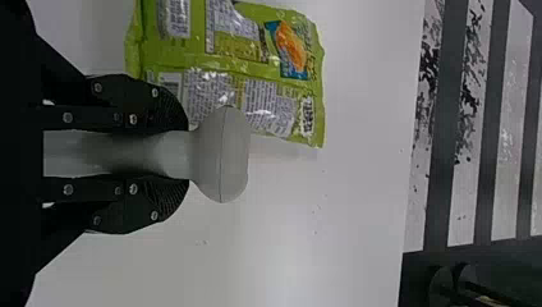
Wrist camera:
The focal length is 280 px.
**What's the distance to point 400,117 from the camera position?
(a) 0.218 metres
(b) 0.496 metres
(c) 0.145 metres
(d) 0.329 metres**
(b)

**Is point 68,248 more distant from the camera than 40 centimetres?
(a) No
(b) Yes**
(a)

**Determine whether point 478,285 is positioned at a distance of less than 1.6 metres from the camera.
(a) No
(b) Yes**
(a)

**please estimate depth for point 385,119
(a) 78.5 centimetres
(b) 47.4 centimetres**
(b)

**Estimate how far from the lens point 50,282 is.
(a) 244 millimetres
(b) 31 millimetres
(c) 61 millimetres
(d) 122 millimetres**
(a)

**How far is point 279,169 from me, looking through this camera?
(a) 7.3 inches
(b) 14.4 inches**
(b)

